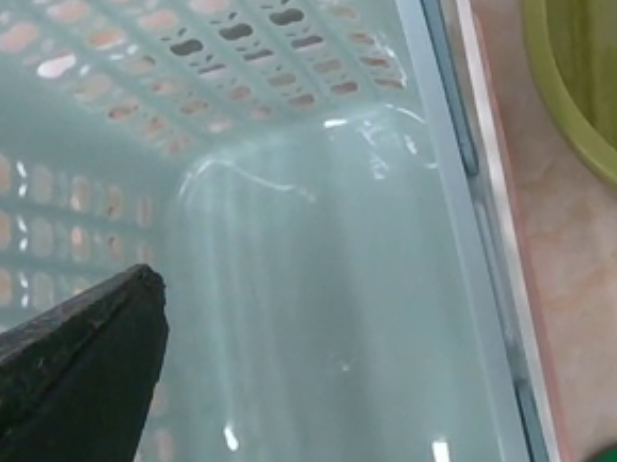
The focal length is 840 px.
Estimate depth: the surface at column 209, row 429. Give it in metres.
0.412m.

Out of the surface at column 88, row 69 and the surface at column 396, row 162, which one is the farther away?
The surface at column 396, row 162.

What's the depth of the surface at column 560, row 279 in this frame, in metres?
0.408m.

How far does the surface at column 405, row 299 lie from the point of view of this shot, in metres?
0.390m.

